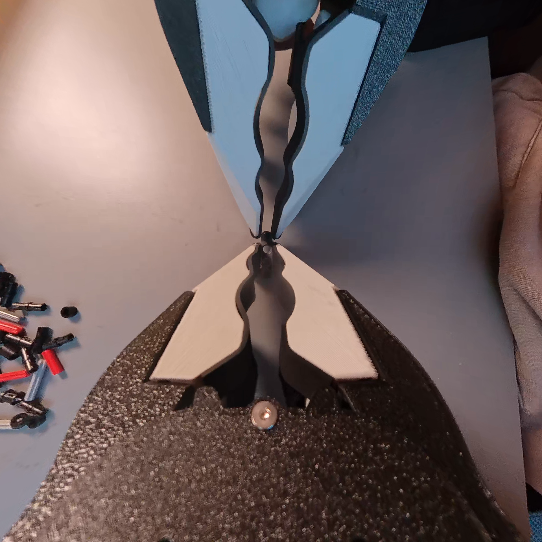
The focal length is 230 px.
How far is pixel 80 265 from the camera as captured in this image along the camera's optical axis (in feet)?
0.492

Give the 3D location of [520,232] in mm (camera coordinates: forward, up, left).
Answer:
(153, 26, -168)

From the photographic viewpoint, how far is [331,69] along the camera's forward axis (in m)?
0.089

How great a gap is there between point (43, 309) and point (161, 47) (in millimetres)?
203

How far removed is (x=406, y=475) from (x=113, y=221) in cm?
18.8

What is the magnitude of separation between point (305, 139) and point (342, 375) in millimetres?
99

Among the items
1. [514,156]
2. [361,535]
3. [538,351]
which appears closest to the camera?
[361,535]

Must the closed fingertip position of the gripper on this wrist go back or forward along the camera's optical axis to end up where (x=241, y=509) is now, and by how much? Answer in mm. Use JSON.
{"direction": "back", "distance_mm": 113}

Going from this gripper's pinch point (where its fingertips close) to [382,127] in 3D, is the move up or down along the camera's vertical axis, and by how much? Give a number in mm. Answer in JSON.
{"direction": "up", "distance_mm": 96}

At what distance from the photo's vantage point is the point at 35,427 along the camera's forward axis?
138mm

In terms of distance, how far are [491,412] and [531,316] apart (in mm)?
71

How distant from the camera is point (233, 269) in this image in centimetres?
10.9

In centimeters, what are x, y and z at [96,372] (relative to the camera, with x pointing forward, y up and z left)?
(14.4, -6.4, 11.0)

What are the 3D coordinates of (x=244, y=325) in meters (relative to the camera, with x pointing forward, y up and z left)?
(0.080, -0.019, 0.009)

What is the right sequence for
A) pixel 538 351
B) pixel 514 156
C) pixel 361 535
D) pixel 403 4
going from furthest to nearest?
pixel 514 156 > pixel 538 351 > pixel 403 4 > pixel 361 535

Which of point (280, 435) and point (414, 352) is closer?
point (280, 435)

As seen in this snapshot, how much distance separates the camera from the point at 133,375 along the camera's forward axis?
6.4cm

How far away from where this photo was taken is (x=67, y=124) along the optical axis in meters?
0.159

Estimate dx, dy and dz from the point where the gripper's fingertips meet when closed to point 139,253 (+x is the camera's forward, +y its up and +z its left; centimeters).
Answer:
(0.1, -0.3, 8.9)

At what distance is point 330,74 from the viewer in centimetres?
9.0

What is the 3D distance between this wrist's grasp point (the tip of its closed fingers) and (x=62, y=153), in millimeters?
159

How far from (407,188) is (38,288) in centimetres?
26.5

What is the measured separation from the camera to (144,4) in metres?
0.173

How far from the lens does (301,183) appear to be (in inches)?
4.69

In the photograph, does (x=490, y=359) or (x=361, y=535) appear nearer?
(x=361, y=535)

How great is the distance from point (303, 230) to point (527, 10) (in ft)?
0.844

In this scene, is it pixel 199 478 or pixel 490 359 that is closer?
pixel 199 478
